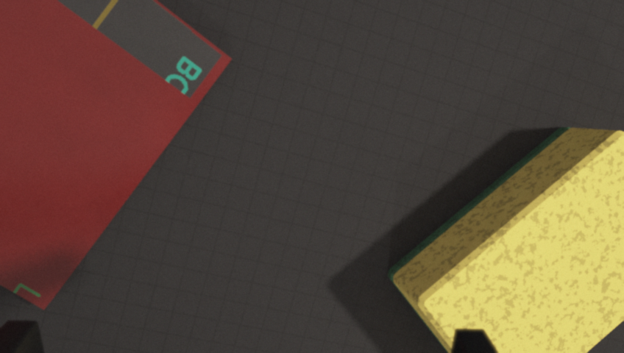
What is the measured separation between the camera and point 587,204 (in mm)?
214

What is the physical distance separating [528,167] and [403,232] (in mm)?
64

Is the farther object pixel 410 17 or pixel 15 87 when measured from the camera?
pixel 410 17

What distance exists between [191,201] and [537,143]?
0.540 ft

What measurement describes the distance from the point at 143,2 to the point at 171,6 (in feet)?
0.04

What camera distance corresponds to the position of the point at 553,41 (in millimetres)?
243

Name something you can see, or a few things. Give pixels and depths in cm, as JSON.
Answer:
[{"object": "sponge", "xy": [530, 252], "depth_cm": 21.2}]

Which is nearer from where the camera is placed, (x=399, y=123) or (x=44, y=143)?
(x=44, y=143)

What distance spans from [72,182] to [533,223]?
185 millimetres

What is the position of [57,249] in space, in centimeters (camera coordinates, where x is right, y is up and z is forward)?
(-10.0, -2.9, 20.4)

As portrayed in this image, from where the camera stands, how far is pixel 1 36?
190 mm

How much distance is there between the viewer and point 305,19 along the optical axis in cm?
21.9

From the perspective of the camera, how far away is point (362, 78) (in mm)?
228

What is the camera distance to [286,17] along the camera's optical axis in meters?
0.22

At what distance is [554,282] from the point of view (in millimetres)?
216

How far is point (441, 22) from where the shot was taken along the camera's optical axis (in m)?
0.23

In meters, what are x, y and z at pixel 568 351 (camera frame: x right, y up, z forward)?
(0.110, -0.076, 0.222)

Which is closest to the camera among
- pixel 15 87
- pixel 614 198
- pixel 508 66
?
pixel 15 87
